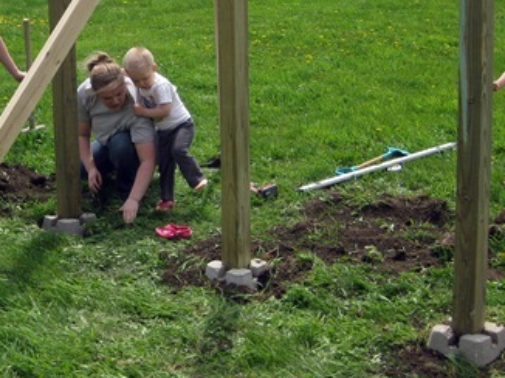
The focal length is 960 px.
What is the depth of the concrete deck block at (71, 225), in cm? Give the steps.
Opposite edges: (40, 225), (94, 223)
Real size ≈ 33.9 cm
Size in the image = √((94 - 40)² + (225 - 223)²) = 54 px
Distance = focal length × real size / size in the image = 960 × 33.9 / 54 = 602.7 cm
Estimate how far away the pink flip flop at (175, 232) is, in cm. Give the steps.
Opposite edges: (155, 231), (192, 231)
Real size ≈ 22.4 cm
Size in the image = 192 - 155 = 37 px
Distance = focal length × real size / size in the image = 960 × 22.4 / 37 = 581.2 cm
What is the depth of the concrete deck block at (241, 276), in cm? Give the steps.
Opposite edges: (205, 271), (269, 271)
Real size ≈ 33.7 cm
Size in the image = 269 - 205 = 64 px
Distance = focal length × real size / size in the image = 960 × 33.7 / 64 = 505.5 cm
